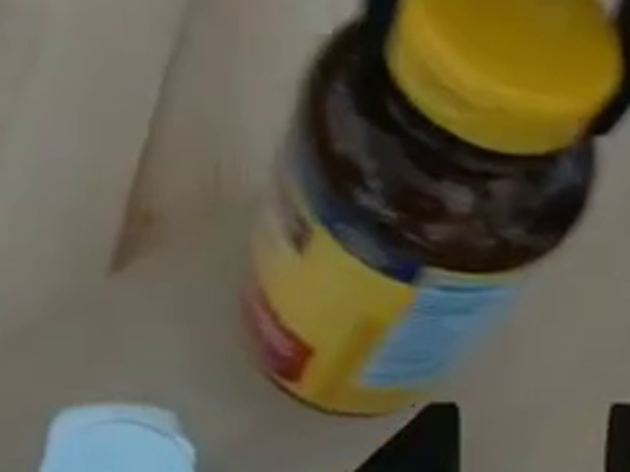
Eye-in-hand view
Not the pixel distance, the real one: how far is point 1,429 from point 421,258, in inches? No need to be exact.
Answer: 7 inches
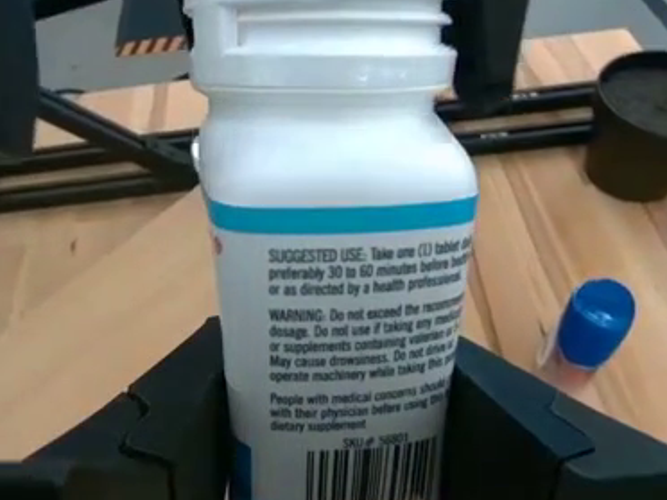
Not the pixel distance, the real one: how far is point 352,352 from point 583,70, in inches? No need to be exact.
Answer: 28 inches
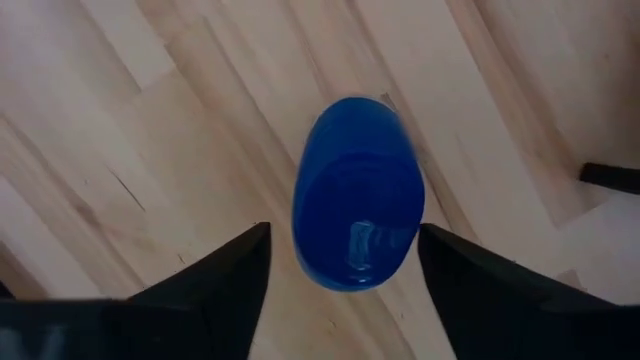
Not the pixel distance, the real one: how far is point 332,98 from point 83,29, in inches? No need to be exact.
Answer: 5 inches
